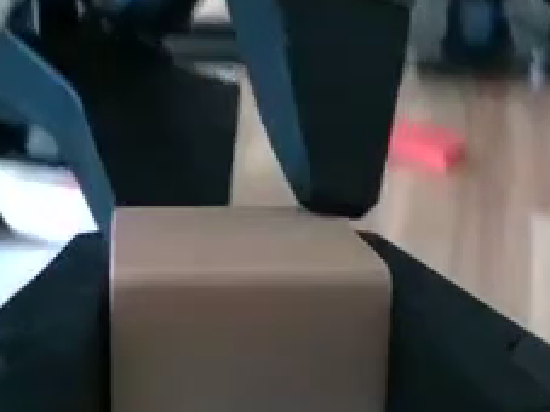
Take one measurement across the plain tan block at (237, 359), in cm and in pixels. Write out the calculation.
Actual size ≈ 2.9 cm
Endpoints: (112, 359), (384, 359)
Size in the image = 384 - 112 = 272 px
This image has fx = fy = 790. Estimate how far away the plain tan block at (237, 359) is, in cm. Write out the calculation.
Depth = focal length * actual size / size in the image = 790 * 2.9 / 272 = 8.4 cm
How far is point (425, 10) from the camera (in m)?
0.802
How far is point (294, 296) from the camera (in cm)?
8.4
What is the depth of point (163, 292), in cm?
8.3
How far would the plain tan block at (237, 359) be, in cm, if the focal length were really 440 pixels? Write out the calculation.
Depth = focal length * actual size / size in the image = 440 * 2.9 / 272 = 4.7 cm
